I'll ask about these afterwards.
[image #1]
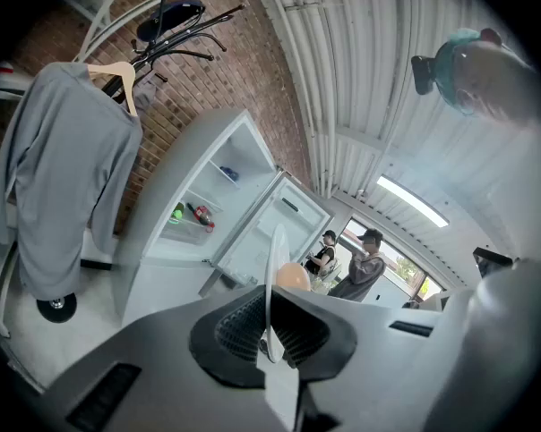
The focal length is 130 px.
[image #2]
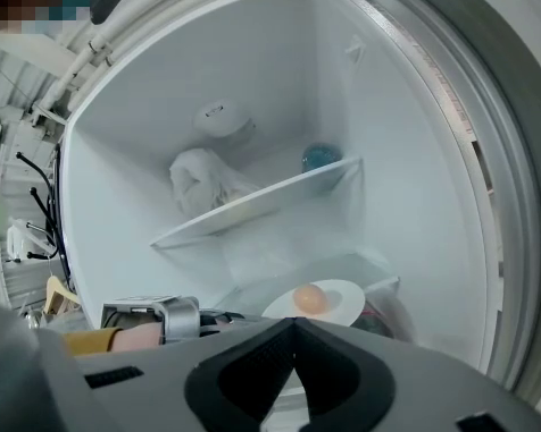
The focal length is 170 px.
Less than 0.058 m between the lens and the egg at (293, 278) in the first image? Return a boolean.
false

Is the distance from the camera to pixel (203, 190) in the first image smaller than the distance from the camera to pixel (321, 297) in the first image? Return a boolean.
false

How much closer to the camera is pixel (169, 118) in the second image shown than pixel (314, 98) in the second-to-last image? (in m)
0.982 m

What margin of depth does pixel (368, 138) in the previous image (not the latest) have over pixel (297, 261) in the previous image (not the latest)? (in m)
about 0.533 m

